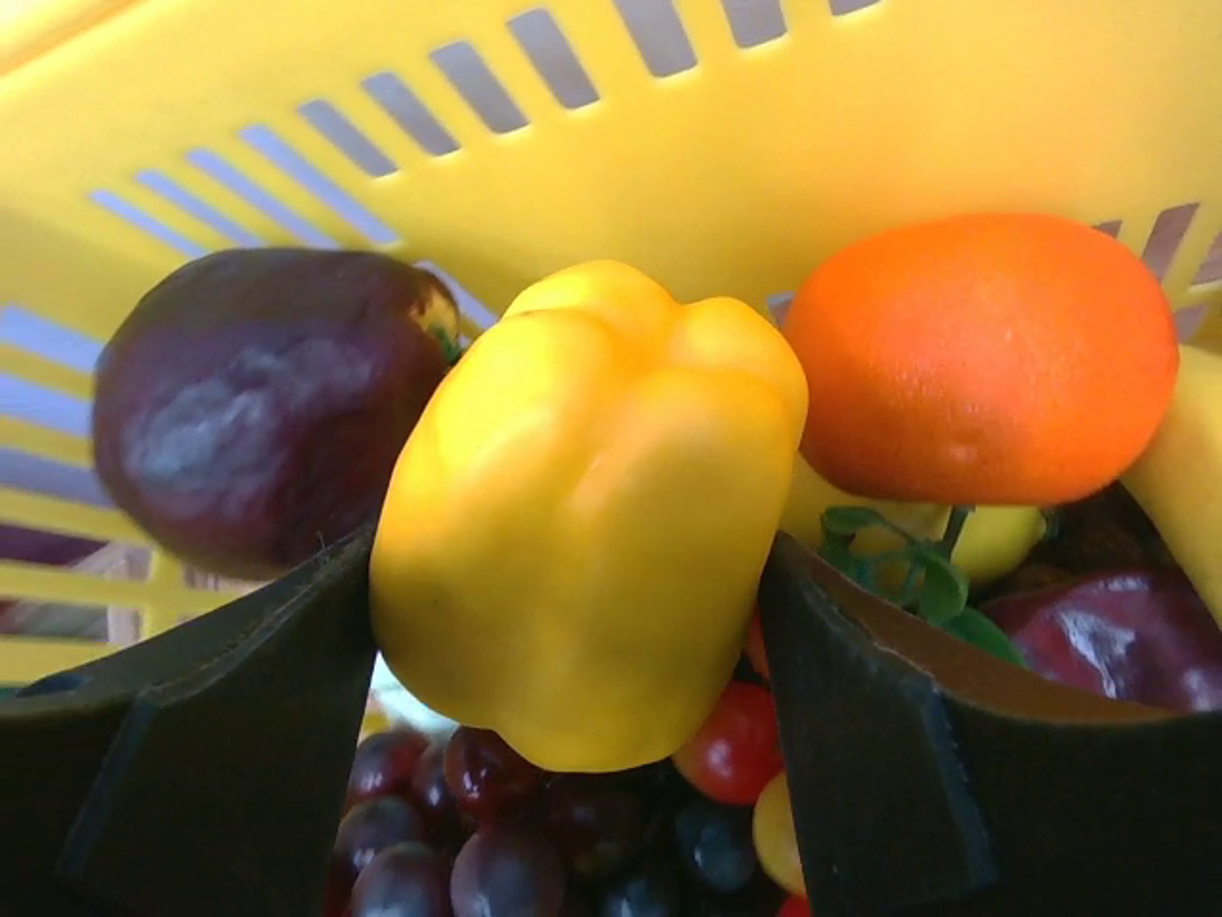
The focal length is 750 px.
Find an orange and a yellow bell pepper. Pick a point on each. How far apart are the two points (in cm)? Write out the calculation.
Orange: pixel (990, 358), depth ≈ 12.7 cm
Yellow bell pepper: pixel (579, 524), depth ≈ 10.3 cm
Difference across the image ≈ 7.5 cm
Depth difference = 12.7 − 10.3 = 2.4 cm
Total distance = √(difference across the image² + depth difference²) = √(7.5² + 2.4²) = 7.9 cm
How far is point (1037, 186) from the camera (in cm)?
14.5
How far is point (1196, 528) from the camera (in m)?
0.14
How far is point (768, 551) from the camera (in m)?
0.12
